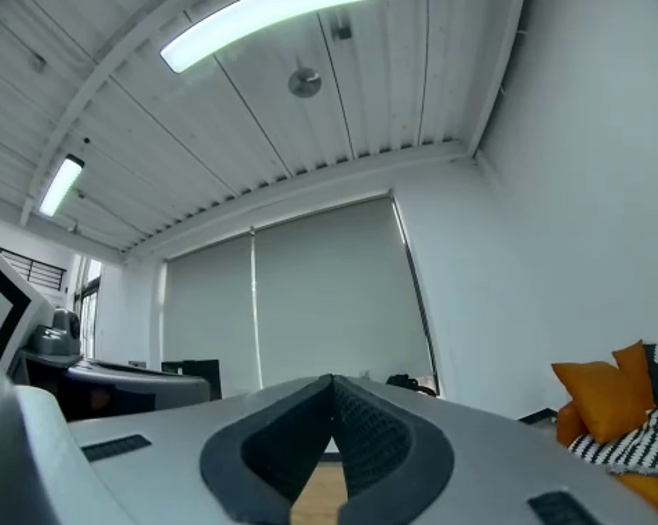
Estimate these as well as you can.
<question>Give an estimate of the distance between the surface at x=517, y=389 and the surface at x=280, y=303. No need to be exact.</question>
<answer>237 centimeters</answer>
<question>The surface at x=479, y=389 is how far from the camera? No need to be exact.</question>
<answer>127 centimeters</answer>
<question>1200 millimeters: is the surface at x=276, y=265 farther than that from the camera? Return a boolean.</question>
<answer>true</answer>
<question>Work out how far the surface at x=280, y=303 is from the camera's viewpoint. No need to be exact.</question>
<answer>213 centimeters</answer>
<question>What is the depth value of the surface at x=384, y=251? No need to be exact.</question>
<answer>204 centimeters</answer>
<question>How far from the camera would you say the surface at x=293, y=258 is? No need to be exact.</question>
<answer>226 centimeters</answer>
